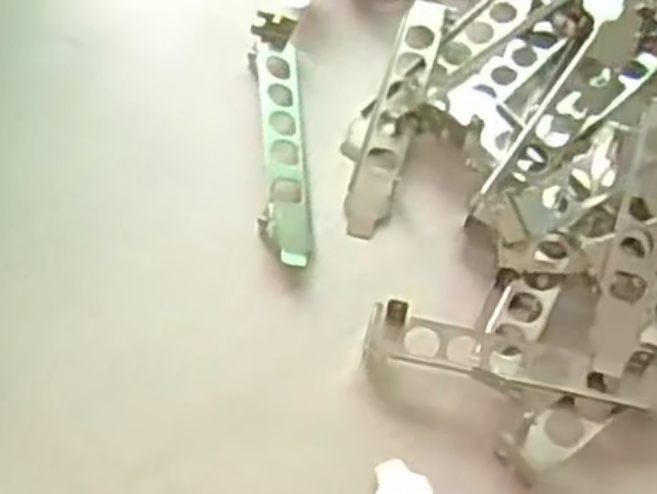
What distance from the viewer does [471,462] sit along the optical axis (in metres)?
0.34

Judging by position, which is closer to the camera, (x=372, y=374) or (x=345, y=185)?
(x=372, y=374)

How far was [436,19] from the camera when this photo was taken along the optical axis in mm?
438

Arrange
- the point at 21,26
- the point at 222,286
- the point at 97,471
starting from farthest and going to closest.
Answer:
the point at 21,26 > the point at 222,286 > the point at 97,471

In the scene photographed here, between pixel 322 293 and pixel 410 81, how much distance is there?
0.11 m

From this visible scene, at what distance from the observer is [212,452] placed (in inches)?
13.71

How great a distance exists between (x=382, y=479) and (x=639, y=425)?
0.10m

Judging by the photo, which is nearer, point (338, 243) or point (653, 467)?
point (653, 467)

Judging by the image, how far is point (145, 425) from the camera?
0.35 metres

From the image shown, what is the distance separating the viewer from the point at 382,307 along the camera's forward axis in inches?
14.32

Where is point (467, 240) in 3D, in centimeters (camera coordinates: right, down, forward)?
(5.5, -0.2, 39.4)

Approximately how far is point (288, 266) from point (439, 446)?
0.09 m

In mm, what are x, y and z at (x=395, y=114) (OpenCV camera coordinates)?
(28, -56, 424)

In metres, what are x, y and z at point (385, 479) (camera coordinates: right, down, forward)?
(0.020, 0.080, 0.339)

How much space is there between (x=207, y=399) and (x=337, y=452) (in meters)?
0.05

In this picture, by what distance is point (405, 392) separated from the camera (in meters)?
0.36

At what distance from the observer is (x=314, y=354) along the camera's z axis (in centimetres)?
36.9

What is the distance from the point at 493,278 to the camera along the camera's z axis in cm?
38.1

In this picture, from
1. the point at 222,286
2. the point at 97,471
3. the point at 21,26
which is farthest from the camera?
the point at 21,26

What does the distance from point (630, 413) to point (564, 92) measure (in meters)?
0.14

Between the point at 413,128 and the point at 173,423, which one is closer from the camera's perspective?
the point at 173,423

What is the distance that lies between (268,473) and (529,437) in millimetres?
92

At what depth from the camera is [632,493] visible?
343 mm
